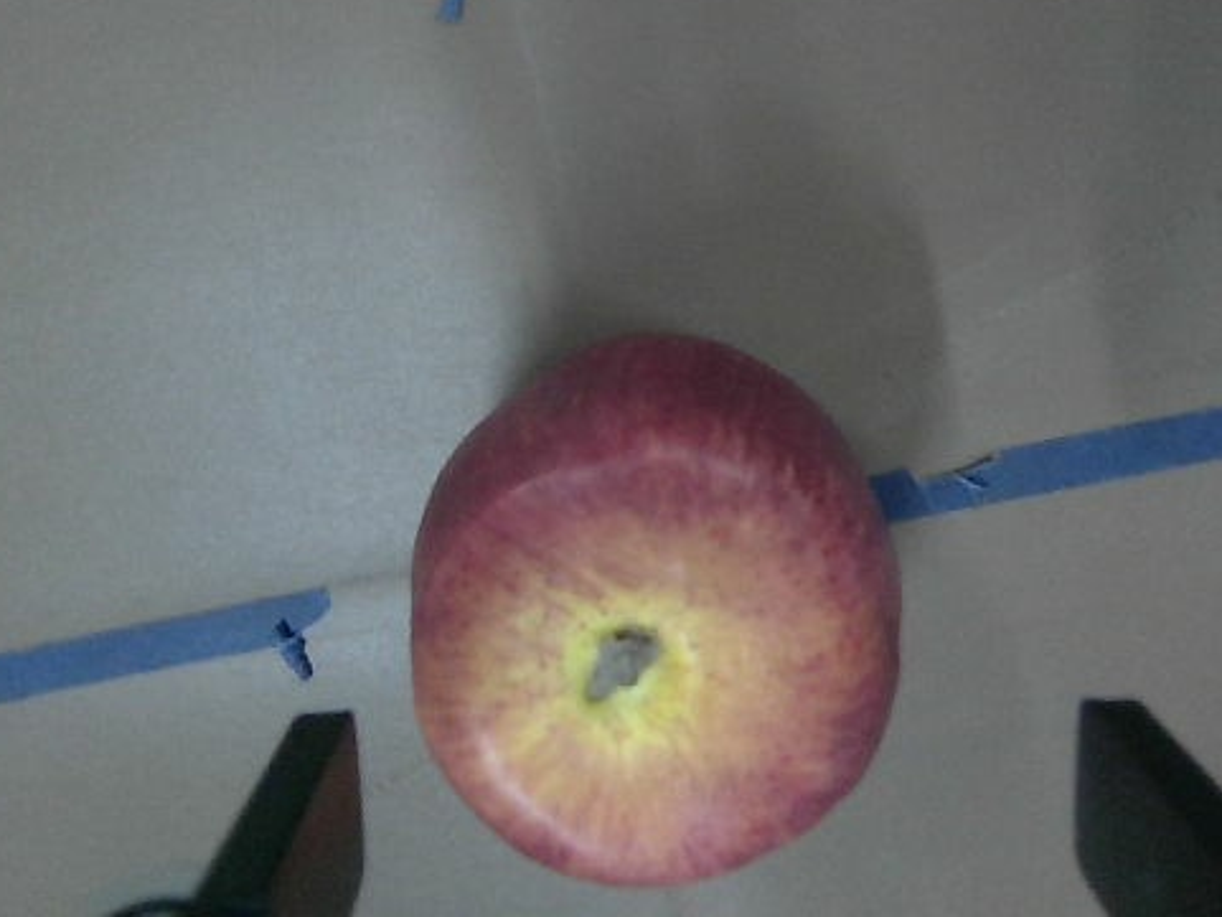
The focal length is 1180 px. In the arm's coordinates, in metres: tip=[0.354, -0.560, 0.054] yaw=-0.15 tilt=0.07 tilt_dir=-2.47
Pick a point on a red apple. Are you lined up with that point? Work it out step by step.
Red apple: at (659, 613)
Where the gripper would land: (709, 732)
Offset right in the picture ~ -0.006 m
Offset up in the picture ~ 0.020 m
Picture right, in the arm's axes = (cos(yaw), sin(yaw)) = (cos(-0.15), sin(-0.15)) = (0.989, -0.149)
Picture up, in the arm's axes = (-sin(yaw), cos(yaw)) = (0.149, 0.989)
Move = offset right * picture right + offset up * picture up = -0.006 * (0.989, -0.149) + 0.020 * (0.149, 0.989) = (-0.003, 0.021) m
Target = tip + move = (0.354, -0.560) + (-0.003, 0.021) = (0.351, -0.539) m
Distance to move = sqrt((-0.003)**2 + 0.021**2) = 0.021 m
Lined up (within 0.02 m)? 0.021 >= 0.02, so no
